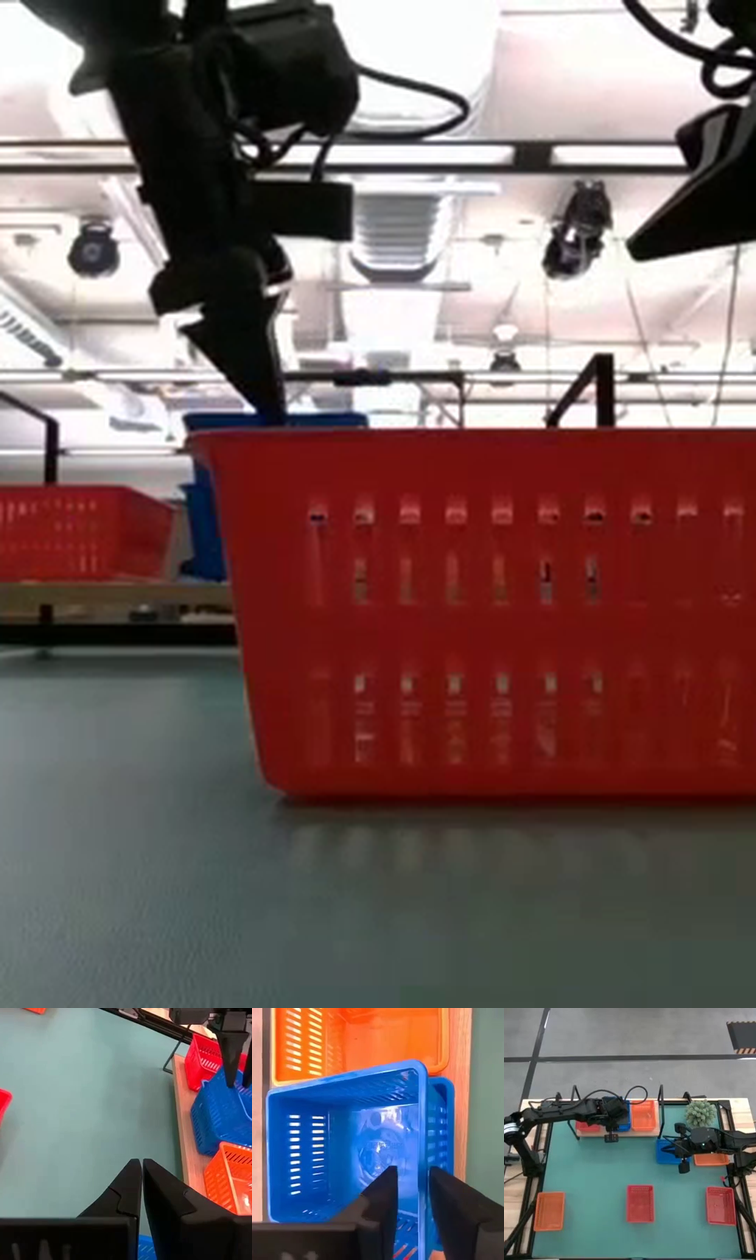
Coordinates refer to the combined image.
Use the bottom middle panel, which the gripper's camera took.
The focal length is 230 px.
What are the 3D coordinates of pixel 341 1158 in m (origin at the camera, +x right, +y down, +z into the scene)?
(-0.039, 0.026, 0.252)

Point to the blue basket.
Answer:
(348,1141)

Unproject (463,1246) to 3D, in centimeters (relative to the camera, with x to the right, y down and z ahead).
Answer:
(2.5, 3.2, 6.3)

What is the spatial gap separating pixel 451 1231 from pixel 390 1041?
23.7 cm

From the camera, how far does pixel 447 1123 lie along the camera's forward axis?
162 mm

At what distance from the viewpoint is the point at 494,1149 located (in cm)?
22.3

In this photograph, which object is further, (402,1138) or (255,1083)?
(255,1083)

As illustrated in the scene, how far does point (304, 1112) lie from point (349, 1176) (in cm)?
8.1

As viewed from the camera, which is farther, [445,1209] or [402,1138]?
[402,1138]

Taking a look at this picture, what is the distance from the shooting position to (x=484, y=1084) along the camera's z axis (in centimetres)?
22.6

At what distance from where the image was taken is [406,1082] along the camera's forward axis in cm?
14.8

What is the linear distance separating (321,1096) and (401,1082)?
0.295 feet

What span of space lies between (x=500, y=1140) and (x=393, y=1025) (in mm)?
173

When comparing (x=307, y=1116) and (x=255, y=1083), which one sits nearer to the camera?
(x=307, y=1116)

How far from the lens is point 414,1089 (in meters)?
0.160

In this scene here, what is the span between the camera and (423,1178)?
0.113 metres

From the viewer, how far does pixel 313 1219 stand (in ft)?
0.671

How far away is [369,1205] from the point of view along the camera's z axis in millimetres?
66
